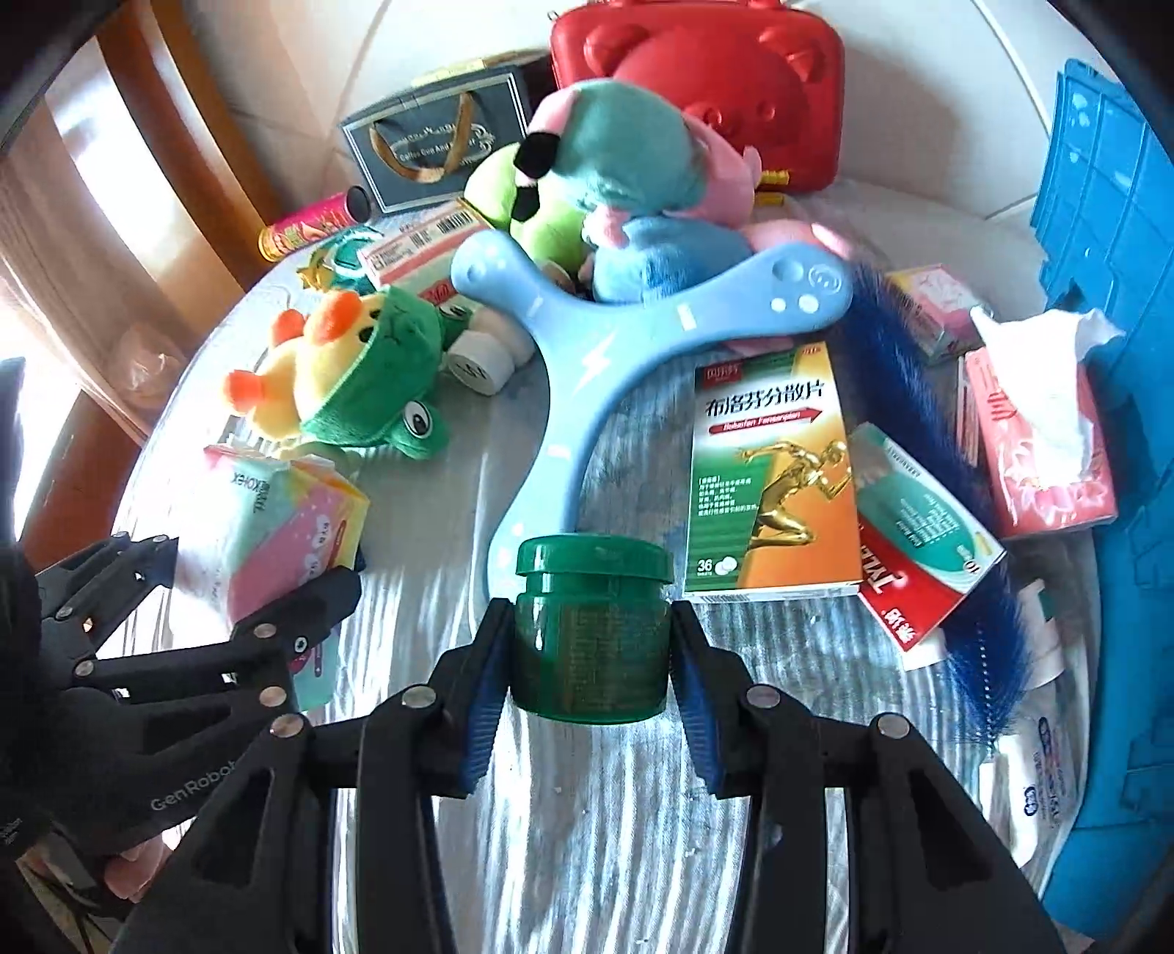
How far should the jaws open to grab the jar located at (x=593, y=624) (mm)?
Answer:
37
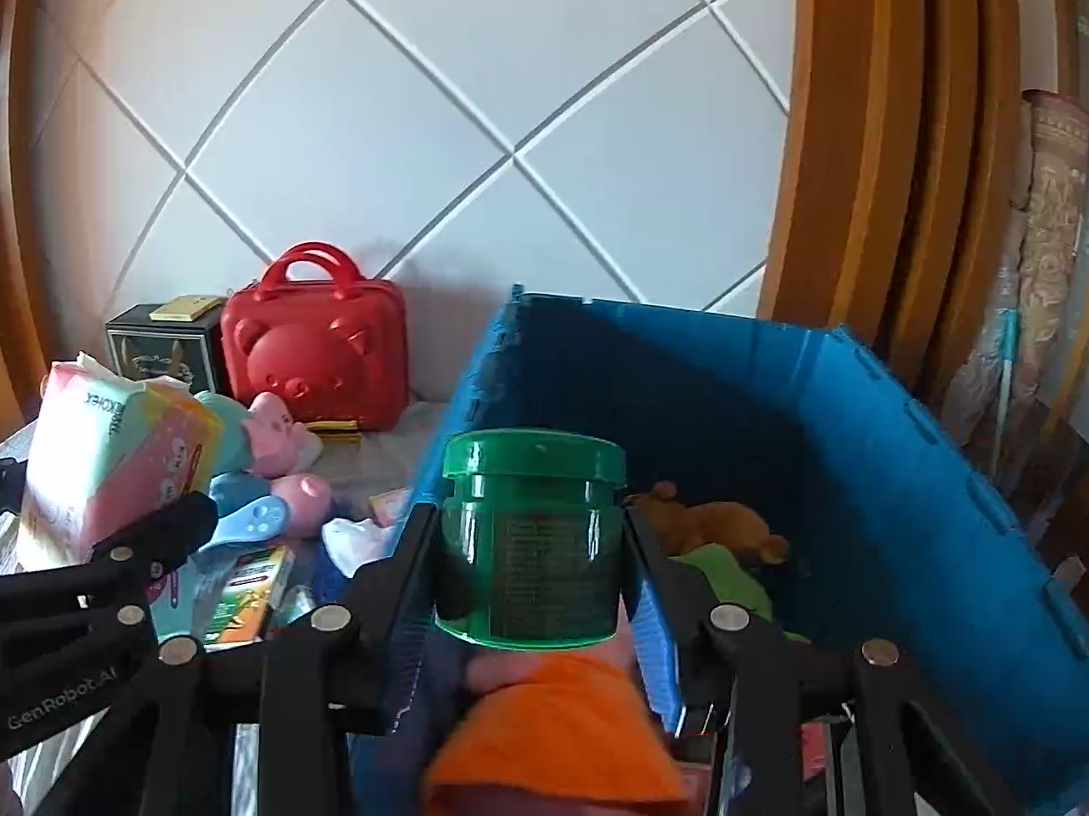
How far should the jaws open to grab the green jar located at (x=533, y=534) (mm)?
Answer:
39
